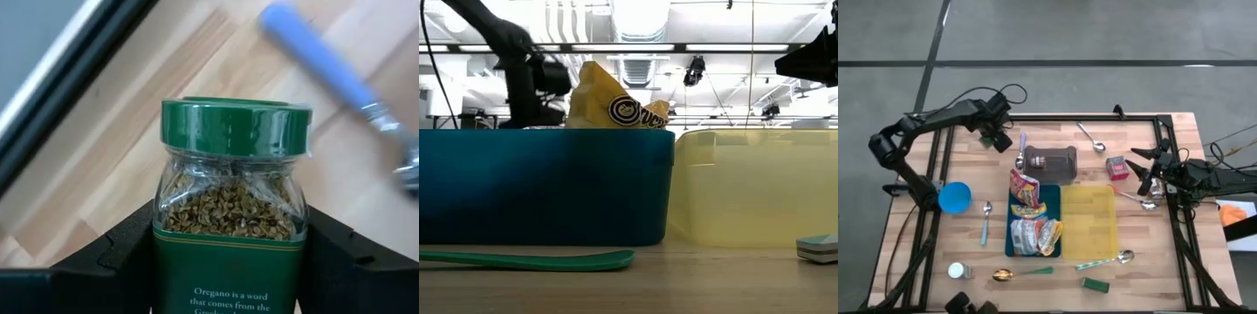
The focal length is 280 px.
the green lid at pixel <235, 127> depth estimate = 0.066 m
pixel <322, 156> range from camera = 0.186 m
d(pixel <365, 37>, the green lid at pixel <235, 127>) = 0.158 m
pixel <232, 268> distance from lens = 0.071 m
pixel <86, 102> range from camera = 0.198 m
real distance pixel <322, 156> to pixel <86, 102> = 0.166 m
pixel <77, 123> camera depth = 0.201 m
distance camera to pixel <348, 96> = 0.172 m
